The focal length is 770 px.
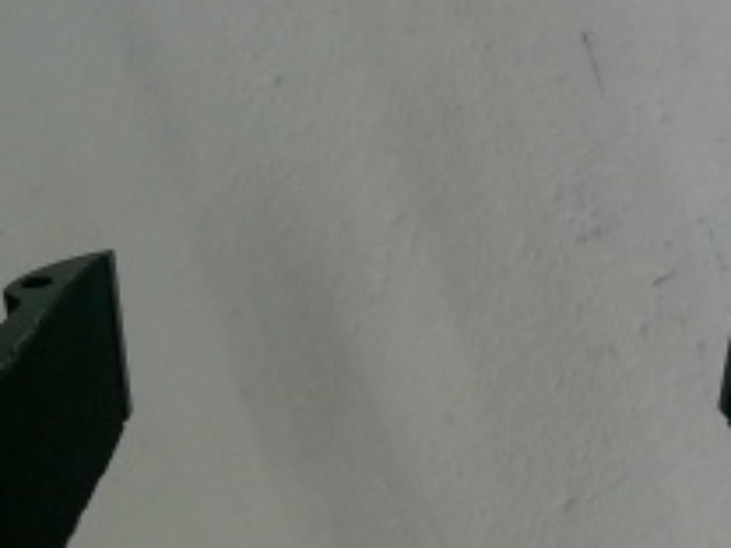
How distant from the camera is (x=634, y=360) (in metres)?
0.185

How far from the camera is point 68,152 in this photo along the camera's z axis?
0.165m

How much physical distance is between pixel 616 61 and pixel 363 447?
107 mm

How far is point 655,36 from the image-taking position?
0.578 ft

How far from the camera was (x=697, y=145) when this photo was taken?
18.1cm

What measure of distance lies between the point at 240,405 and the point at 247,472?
16 millimetres

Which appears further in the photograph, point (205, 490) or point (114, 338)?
point (205, 490)

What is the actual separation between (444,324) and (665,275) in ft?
0.179

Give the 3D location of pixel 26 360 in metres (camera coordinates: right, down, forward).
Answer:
(-0.034, 0.009, 0.076)

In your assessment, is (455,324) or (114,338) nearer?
(114,338)

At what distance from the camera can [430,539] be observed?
185 millimetres

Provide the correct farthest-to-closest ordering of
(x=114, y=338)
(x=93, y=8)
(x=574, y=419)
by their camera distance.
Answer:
(x=574, y=419) → (x=93, y=8) → (x=114, y=338)

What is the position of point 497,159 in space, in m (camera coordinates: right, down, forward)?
(0.030, -0.026, 0.176)

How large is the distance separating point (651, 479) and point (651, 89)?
0.307ft

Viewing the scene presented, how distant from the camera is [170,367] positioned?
17.3 cm

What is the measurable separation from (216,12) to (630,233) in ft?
0.354

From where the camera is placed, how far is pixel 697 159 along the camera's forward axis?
0.181 metres

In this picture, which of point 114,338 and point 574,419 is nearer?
point 114,338

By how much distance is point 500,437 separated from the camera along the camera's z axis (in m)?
0.184

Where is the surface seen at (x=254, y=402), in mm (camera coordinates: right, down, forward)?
(-26, 29, 176)

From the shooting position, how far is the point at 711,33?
0.178m

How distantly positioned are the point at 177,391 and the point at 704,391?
0.412 feet

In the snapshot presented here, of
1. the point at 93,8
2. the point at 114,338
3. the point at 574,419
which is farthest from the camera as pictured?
the point at 574,419
